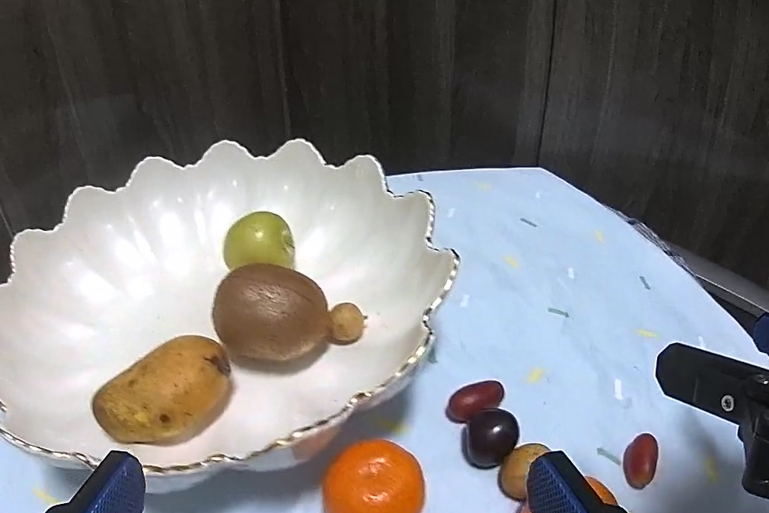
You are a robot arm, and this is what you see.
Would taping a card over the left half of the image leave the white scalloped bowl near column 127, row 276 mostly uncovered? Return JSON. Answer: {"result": "no"}
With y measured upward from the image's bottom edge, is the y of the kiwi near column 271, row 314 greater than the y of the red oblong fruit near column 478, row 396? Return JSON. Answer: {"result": "yes"}
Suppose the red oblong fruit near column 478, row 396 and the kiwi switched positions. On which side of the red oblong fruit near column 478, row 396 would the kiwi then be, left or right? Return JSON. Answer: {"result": "right"}
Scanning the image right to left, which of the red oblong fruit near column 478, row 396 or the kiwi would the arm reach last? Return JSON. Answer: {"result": "the kiwi"}
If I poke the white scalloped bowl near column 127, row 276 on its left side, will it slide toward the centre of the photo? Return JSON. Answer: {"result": "yes"}
